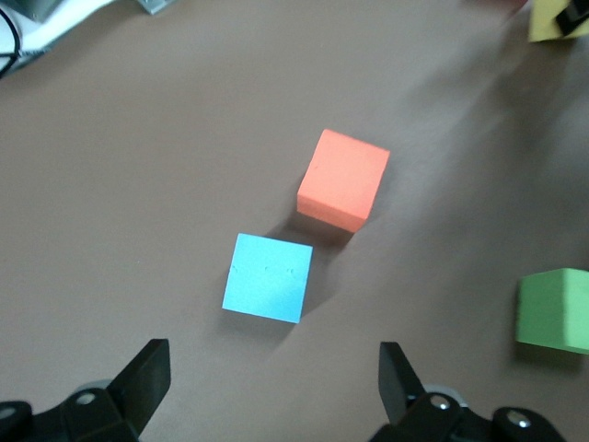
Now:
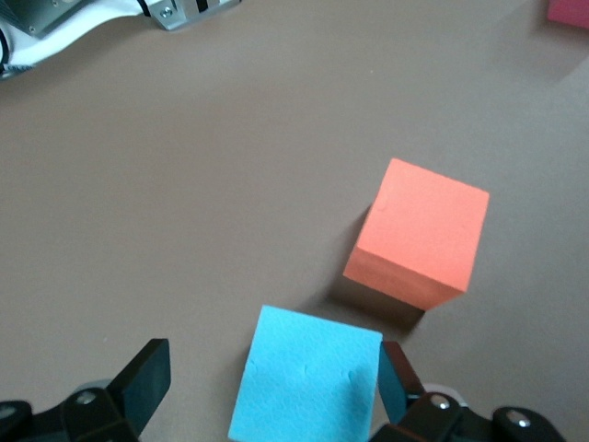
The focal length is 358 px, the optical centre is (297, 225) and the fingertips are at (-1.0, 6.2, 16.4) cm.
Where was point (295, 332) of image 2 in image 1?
[258, 249]
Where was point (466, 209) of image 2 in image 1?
[372, 164]
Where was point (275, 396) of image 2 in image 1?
[248, 285]
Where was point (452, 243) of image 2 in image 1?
[361, 188]
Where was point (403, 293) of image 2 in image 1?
[335, 221]
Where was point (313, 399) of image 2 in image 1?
[269, 286]
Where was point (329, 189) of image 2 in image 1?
[287, 147]
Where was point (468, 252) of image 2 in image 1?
[371, 194]
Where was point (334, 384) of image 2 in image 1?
[282, 277]
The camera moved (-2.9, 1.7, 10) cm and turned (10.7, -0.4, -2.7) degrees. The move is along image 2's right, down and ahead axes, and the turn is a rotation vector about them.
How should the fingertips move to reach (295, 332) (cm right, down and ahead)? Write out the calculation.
In image 1: (258, 249)
Lens distortion: small
With the camera's turn undone = (258, 249) rotated by (-10.7, 0.4, 2.7) degrees = (257, 316)
Disparity in x = 257 - 295 = -38 px
Pixels from centre = 257 - 297 = -40 px
Depth = (focal length · move right - pixels from centre · move ahead) / disparity = (358 · (-2.9) - (-40) · 10) / (-38) = (-1038.2 - (-400)) / (-38) = -638.2 / (-38) = 16.8 cm
Right of the camera = (x - centre x) · depth / focal length = (295 - 297) · 16.8 / 358 = -0.1 cm
Down from the camera = (y - centre y) · depth / focal length = (332 - 225) · 16.8 / 358 = 5.0 cm
From the fingertips = (right, down, depth) - fingertips = (-0.1, 5.0, 16.8) - (-1.0, 6.2, 16.4) = (0.9, -1.2, 0.4) cm
Between the fingers? maybe
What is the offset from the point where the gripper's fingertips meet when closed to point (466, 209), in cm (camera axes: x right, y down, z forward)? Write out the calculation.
In image 1: (372, 164)
Lens distortion: small
With the camera's turn undone = (372, 164) rotated by (-10.7, 0.4, 2.7) degrees = (375, 235)
Disparity in x = 375 - 466 = -91 px
Pixels from centre = 375 - 297 = 78 px
Depth = (focal length · move right - pixels from centre · move ahead) / disparity = (358 · (-2.9) - 78 · 10) / (-91) = (-1038.2 - 780) / (-91) = -1818.2 / (-91) = 20.0 cm
Right of the camera = (x - centre x) · depth / focal length = (466 - 297) · 20.0 / 358 = 9.4 cm
Down from the camera = (y - centre y) · depth / focal length = (209 - 225) · 20.0 / 358 = -0.9 cm
From the fingertips = (right, down, depth) - fingertips = (9.4, -0.9, 20.0) - (-1.0, 6.2, 16.4) = (10.4, -7.1, 3.6) cm
Between the fingers? no
